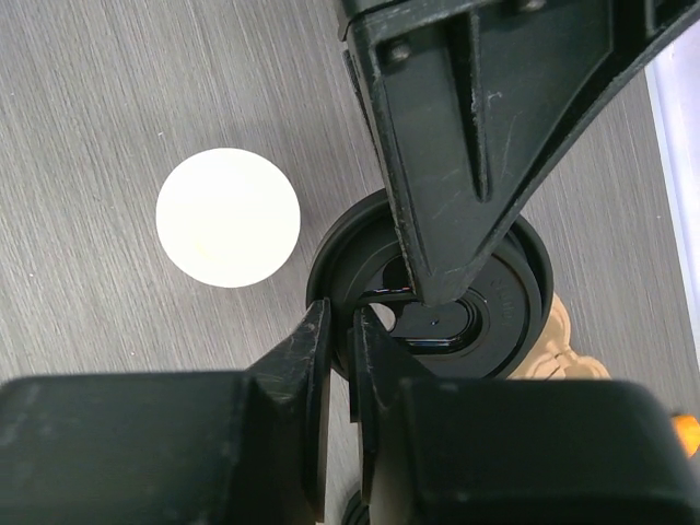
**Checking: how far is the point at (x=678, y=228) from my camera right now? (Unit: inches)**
20.1in.

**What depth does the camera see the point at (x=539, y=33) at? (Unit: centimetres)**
9.5cm.

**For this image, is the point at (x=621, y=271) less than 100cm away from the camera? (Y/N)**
Y.

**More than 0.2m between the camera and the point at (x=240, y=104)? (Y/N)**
Y.

